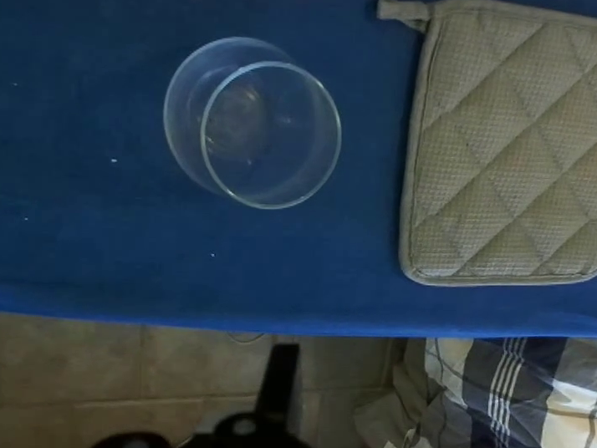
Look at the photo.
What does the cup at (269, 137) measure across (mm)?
105 mm
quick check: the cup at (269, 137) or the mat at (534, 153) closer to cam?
The cup
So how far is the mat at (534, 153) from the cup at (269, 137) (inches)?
8.1 in
